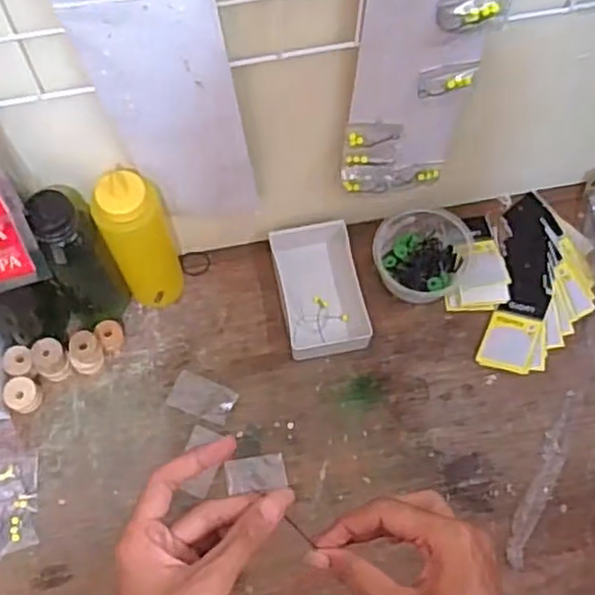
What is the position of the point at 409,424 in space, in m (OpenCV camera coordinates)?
(0.113, 0.131, 0.720)

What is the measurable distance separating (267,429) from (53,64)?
38.6 centimetres

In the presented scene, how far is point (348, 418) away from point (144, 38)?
408 millimetres

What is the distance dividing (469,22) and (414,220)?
10.47 inches

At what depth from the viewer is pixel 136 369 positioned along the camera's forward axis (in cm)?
74.1

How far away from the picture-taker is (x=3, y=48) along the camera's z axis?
1.615 feet

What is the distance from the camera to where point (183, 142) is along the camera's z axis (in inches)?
23.41

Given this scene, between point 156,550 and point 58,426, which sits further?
point 58,426

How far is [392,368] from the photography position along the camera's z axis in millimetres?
740

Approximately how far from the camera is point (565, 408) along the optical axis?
28.45 inches

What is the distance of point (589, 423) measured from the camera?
28.14 inches

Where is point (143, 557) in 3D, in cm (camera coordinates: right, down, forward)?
(-8.6, 14.6, 38.5)

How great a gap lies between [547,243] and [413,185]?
174 millimetres

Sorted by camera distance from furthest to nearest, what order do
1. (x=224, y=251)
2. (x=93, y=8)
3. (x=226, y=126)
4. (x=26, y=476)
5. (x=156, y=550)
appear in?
1. (x=224, y=251)
2. (x=26, y=476)
3. (x=226, y=126)
4. (x=93, y=8)
5. (x=156, y=550)

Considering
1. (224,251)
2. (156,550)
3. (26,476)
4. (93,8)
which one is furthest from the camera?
(224,251)

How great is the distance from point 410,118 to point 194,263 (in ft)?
0.955

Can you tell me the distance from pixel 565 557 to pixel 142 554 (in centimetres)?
45.7

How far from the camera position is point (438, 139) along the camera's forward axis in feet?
2.175

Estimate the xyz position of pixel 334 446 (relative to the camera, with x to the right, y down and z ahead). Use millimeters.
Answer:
(36, 153, 711)

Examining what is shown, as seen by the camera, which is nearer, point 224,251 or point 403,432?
point 403,432

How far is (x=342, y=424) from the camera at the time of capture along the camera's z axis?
0.719 m

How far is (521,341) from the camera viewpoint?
73.5 centimetres

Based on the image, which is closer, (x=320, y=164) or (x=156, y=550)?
(x=156, y=550)
